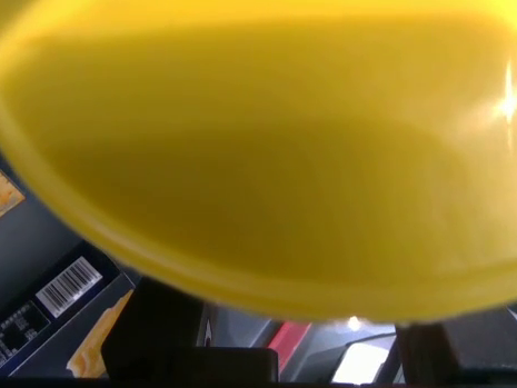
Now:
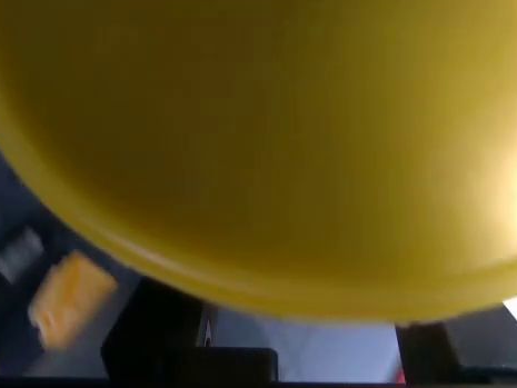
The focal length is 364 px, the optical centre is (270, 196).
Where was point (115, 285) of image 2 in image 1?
[20, 198]
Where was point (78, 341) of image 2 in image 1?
out of view
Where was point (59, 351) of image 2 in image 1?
out of view
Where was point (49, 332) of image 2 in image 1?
out of view
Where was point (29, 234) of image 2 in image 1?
out of view
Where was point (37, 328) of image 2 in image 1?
out of view
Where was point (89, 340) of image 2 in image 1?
out of view
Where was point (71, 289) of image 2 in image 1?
out of view
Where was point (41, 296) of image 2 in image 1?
out of view
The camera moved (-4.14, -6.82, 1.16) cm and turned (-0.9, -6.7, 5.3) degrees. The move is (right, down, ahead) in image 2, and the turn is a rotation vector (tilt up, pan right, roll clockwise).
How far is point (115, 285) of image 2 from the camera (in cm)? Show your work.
In image 1: (20, 198)
Lens distortion: small
Without the rotation = (20, 198) rotated by (0.9, 6.7, -5.3) degrees = (79, 212)
Parallax in y = 212 − 285 = -73 px
Pixels from centre = 212 − 196 = 16 px
Depth = (focal length × move down − pixels from centre × move ahead) / parallax = (364 × (-6.82) − 16 × 1.16) / (-73) = (-2482.48 − 18.56) / (-73) = -2501.04 / (-73) = 34.3 cm
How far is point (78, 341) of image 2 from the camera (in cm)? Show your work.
In image 1: out of view, so can't triangulate
Depth by eye ≈ 32.2 cm
